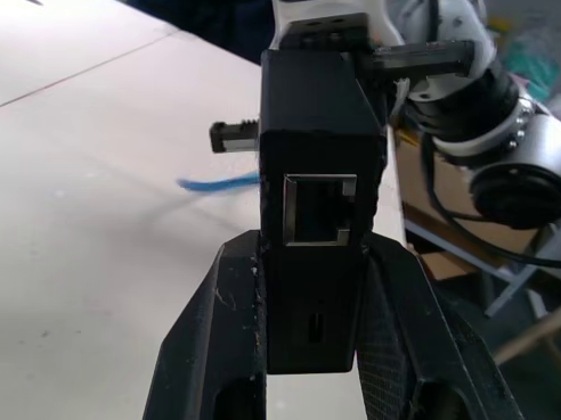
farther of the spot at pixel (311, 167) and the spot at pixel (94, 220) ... spot at pixel (94, 220)
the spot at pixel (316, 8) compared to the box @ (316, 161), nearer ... box @ (316, 161)
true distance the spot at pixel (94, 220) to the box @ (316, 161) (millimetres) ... 250
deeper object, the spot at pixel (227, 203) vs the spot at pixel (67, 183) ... spot at pixel (227, 203)
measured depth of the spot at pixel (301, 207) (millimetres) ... 80
